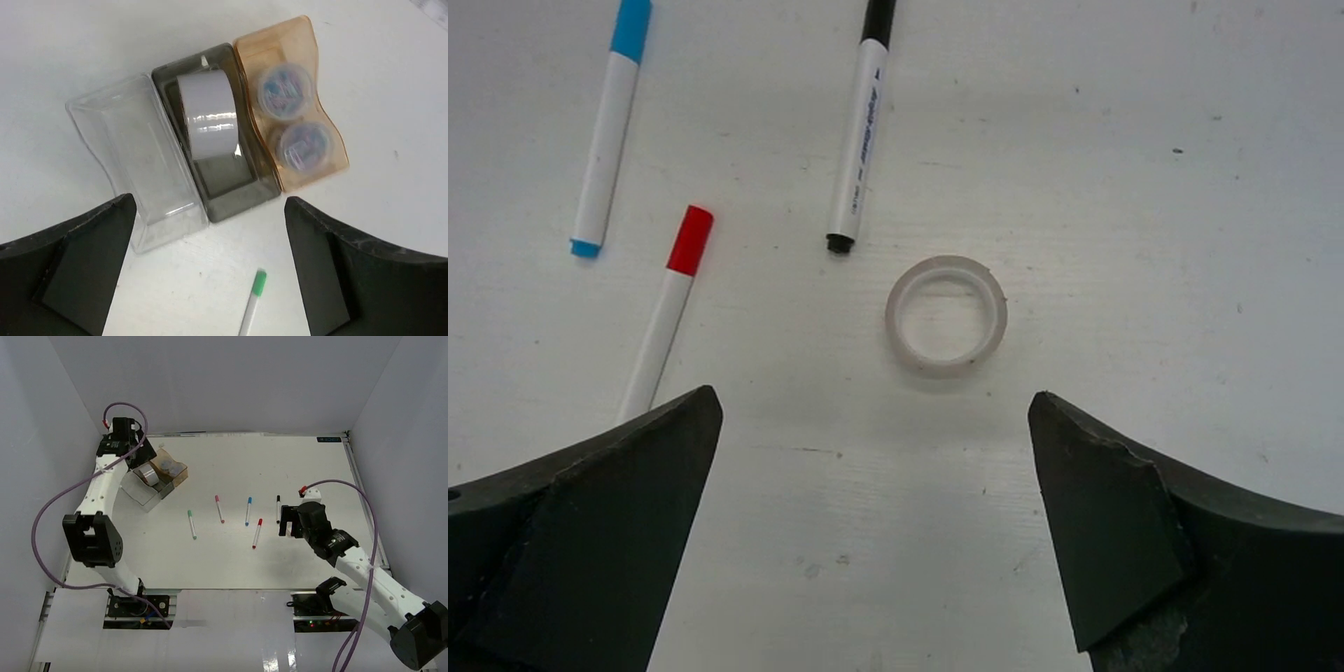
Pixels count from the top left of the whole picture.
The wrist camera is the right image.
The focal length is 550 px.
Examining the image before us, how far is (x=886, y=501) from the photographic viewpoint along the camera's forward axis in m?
0.247

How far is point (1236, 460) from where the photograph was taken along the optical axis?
238 mm

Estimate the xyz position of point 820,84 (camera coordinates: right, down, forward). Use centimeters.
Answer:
(-3.4, -11.8, 24.7)

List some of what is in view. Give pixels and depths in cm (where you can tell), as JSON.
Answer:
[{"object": "red marker", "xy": [672, 301], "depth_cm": 24.7}, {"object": "clear tape roll", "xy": [946, 312]}, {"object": "black marker", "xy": [861, 126], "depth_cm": 23.8}, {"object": "counter", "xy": [1147, 140], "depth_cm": 23.9}]

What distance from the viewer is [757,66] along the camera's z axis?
0.249 m

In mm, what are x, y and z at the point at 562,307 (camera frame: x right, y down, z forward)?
(-157, -18, 256)

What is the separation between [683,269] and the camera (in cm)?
24.5

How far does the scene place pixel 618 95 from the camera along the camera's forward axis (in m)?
0.246

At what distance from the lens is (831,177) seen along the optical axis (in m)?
0.248

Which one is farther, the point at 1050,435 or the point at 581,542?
the point at 1050,435

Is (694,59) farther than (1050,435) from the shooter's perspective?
Yes

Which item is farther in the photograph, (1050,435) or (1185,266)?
(1185,266)

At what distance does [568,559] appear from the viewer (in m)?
0.083

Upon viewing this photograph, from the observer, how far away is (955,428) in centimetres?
24.5

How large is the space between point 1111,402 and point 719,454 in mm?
179

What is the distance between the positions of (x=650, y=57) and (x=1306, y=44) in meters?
0.292

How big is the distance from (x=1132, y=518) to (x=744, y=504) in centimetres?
20.1

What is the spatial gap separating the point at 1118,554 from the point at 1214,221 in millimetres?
197
